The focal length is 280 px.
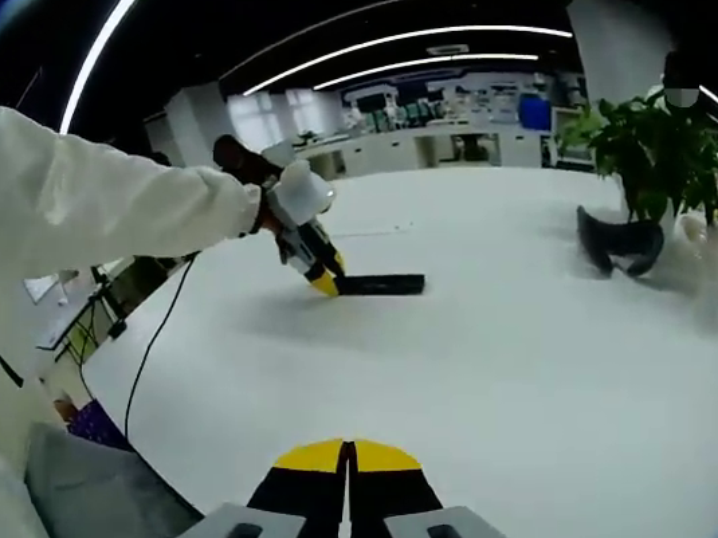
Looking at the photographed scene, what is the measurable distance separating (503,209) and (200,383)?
26.93 inches

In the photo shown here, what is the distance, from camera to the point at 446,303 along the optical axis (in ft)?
1.21

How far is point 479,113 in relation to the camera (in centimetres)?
245.2

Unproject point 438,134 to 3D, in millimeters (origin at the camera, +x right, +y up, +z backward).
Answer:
(755, 1293, -2417)

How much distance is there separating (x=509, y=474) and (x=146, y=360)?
1.940 feet

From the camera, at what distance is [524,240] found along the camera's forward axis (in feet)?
1.50

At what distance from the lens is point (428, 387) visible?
0.26 m

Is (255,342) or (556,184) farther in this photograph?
(556,184)

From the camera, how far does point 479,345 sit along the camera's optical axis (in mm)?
292

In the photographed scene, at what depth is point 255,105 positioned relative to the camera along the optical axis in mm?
4004

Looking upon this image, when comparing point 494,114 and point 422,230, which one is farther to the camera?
point 494,114

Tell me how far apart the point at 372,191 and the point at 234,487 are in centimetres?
87.6

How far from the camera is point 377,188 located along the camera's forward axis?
0.93m

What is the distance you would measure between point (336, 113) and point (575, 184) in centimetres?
541.6

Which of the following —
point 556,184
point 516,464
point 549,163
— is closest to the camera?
point 516,464

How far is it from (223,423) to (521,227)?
0.60m

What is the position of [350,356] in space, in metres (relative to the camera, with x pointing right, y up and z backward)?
(-0.009, -0.104, -0.327)

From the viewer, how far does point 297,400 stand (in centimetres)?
28.5

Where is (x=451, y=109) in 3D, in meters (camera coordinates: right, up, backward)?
(1.537, 2.678, -3.985)

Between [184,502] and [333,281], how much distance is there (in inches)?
14.63

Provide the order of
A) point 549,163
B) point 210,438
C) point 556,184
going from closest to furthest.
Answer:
point 210,438, point 556,184, point 549,163

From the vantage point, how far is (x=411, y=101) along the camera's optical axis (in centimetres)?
431.7

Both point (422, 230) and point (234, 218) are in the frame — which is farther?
point (422, 230)
